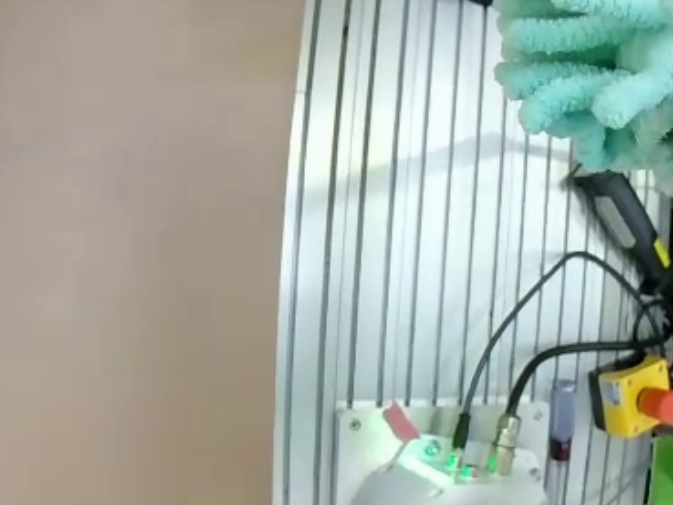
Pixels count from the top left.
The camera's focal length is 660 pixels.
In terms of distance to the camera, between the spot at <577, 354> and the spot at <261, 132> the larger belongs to the spot at <577, 354>.
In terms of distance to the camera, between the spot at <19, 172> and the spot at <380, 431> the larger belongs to the spot at <380, 431>.
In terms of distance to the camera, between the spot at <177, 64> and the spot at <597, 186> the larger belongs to the spot at <597, 186>.
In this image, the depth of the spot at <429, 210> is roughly 538 mm.
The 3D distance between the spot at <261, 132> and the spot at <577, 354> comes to 369 mm.
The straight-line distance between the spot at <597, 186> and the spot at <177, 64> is 386 mm.
